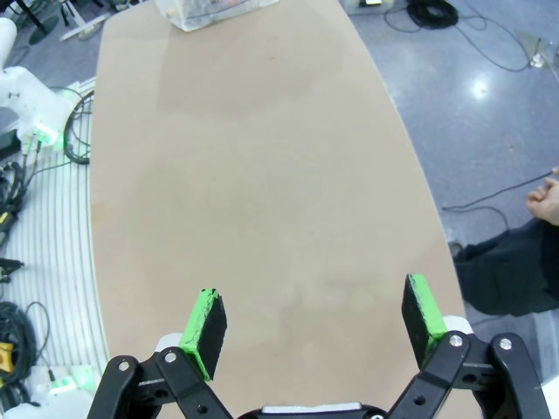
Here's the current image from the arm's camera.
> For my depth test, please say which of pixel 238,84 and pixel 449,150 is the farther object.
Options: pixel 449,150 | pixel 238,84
pixel 449,150
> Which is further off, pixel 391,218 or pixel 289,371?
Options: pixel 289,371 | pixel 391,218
pixel 391,218
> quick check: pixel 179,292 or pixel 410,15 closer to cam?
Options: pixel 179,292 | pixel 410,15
pixel 179,292
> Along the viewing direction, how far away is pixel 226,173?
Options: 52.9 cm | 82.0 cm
52.9 cm
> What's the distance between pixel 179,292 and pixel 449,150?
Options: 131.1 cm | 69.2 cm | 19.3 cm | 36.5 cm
131.1 cm
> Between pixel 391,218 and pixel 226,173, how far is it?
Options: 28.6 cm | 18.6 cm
28.6 cm
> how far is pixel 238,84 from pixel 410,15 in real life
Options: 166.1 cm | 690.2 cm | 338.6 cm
166.1 cm
